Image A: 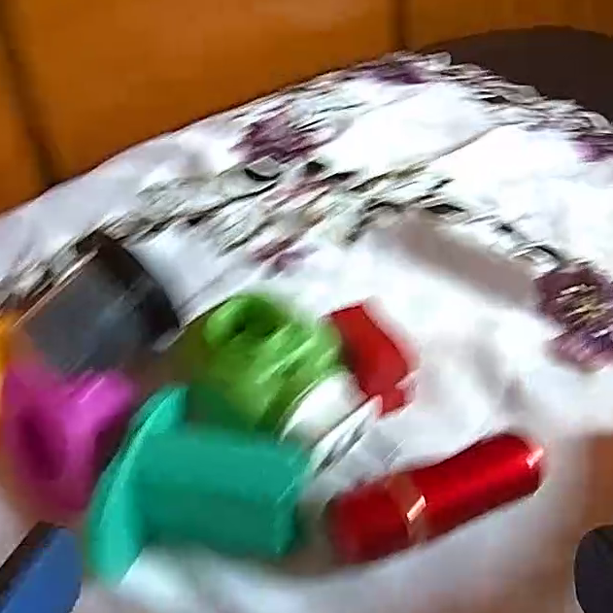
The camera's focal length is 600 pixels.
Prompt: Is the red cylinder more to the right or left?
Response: Right.

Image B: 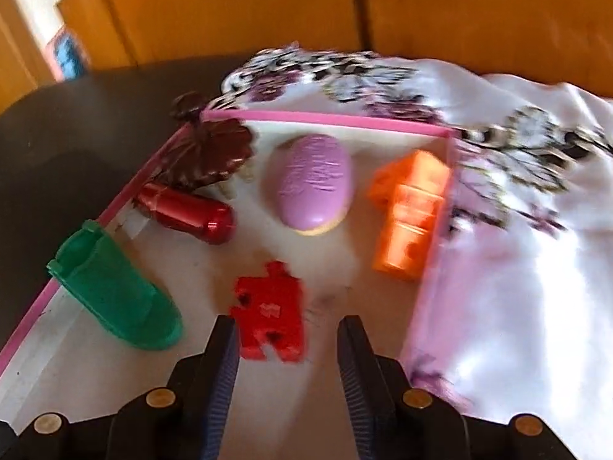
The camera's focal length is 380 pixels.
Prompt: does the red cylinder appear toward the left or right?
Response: Left.

